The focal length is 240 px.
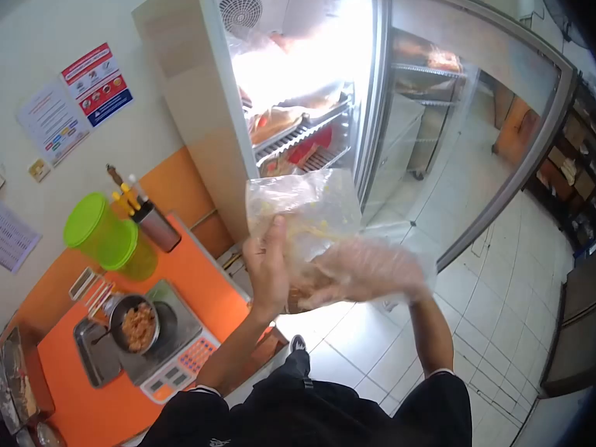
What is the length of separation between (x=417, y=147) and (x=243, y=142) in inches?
65.82

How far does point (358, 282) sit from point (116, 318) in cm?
72.5

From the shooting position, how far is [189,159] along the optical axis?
898mm

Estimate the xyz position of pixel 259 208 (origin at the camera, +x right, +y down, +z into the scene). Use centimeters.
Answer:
(-4.6, -1.8, 28.5)

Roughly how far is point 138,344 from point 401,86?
1.237m

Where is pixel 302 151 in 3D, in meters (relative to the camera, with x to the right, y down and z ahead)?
(0.022, -0.261, 0.840)

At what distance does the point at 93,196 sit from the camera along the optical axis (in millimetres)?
499

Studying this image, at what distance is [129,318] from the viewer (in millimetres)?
535

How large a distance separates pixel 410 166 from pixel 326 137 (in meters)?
1.345

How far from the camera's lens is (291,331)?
1656 millimetres

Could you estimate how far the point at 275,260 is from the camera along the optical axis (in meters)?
0.263

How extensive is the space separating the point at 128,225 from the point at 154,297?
265 mm

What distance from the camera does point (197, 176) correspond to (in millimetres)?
965

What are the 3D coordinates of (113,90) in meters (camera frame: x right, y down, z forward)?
(-0.659, -0.501, 0.576)

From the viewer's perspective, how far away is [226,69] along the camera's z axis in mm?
325

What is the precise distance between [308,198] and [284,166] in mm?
518

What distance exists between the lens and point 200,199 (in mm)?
1043

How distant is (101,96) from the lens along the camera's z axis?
552mm
